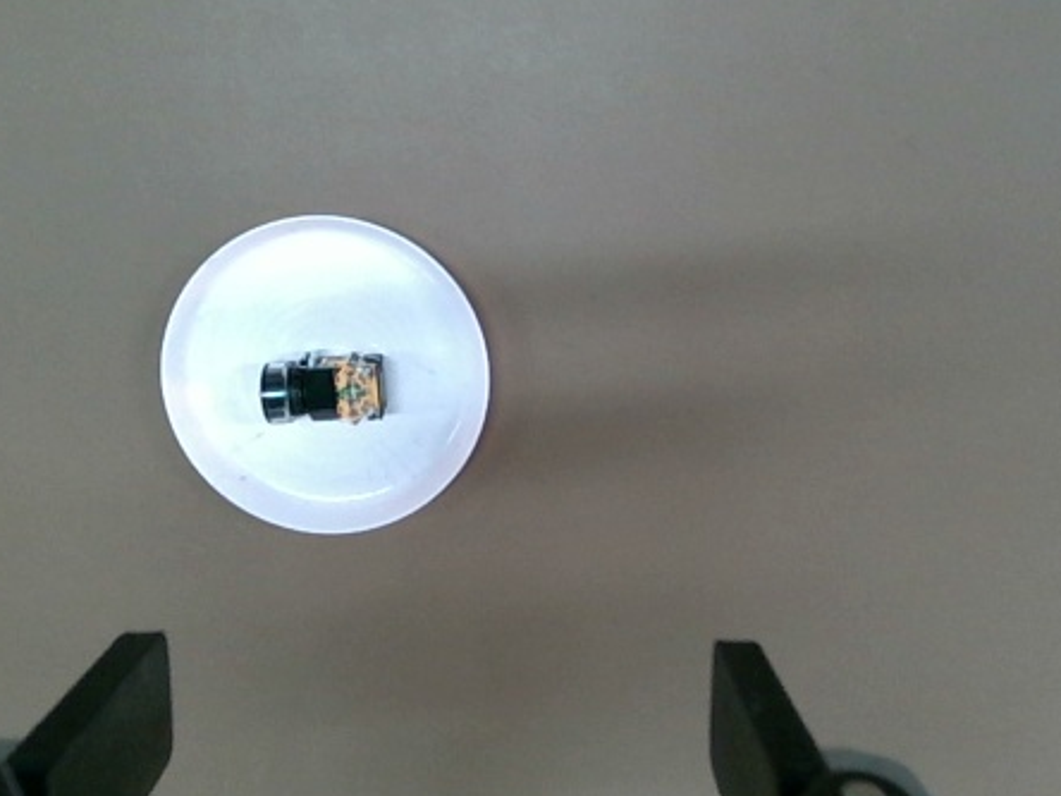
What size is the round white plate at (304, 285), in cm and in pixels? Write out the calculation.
Physical span: about 18.6 cm
Edge pixels: (161, 374), (488, 374)
Span in pixels = 488 - 161 = 327 px
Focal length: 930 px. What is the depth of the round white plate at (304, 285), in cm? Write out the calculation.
Depth = focal length * physical span / span in pixels = 930 * 18.6 / 327 = 52.9 cm
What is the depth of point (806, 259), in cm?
52.7
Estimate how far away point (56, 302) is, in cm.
53.1
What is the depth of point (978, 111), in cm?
51.2
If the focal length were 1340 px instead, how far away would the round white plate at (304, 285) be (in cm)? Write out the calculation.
Depth = focal length * physical span / span in pixels = 1340 * 18.6 / 327 = 76.2 cm
